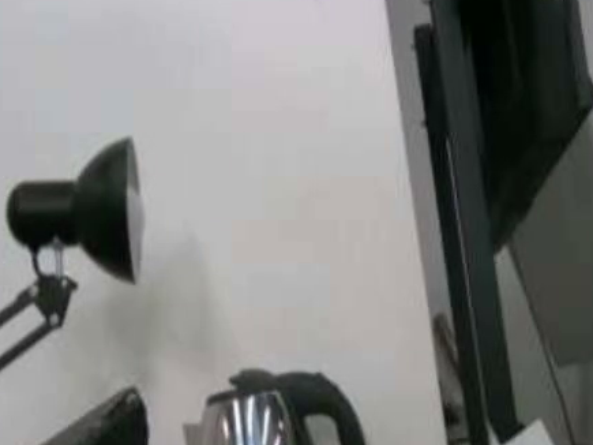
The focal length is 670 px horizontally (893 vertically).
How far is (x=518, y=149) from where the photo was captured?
0.940m

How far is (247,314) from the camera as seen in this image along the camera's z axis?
88.1cm

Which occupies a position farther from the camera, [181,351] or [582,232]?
[582,232]

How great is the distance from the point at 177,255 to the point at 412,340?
1.058 ft

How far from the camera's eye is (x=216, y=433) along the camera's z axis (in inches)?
28.89

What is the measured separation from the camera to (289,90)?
90.3 cm

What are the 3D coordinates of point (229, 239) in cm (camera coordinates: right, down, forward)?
(-8.6, 2.0, 89.4)

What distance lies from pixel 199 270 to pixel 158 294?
6.0 centimetres

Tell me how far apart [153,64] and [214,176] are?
143mm

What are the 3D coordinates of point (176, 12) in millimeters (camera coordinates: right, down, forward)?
(-158, -208, 939)

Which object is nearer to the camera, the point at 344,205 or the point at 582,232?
the point at 344,205

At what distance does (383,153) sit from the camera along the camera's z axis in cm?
87.4

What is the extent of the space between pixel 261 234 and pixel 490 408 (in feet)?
1.256

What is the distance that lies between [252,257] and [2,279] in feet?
1.140

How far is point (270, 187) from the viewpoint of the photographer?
89.3 centimetres

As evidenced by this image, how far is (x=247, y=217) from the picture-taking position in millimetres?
894

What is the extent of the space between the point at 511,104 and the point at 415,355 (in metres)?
0.326

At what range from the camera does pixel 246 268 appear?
2.911 ft

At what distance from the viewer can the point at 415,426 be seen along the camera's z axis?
832 mm

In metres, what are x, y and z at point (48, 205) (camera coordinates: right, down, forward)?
(-0.253, -0.010, 0.711)
